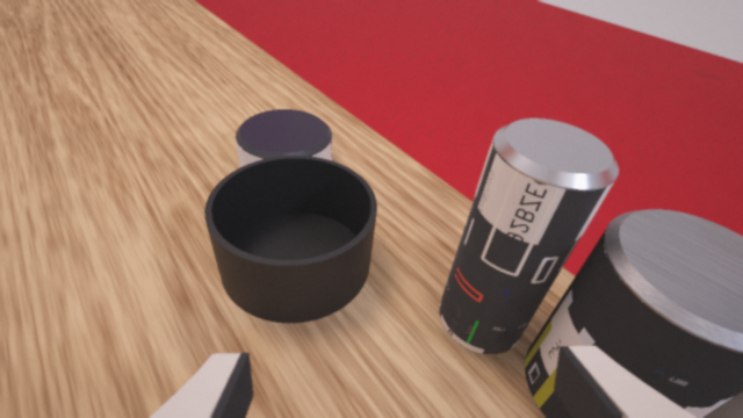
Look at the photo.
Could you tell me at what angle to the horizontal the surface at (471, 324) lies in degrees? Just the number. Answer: 90
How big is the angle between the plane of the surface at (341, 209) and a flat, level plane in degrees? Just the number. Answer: 89
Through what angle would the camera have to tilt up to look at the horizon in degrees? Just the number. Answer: 41
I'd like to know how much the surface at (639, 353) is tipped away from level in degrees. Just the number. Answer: 90
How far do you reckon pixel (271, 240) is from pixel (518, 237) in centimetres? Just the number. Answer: 18
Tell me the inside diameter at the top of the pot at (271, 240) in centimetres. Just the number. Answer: 10
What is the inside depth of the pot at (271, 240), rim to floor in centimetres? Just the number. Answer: 5
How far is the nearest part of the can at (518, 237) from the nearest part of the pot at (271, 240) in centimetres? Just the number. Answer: 5
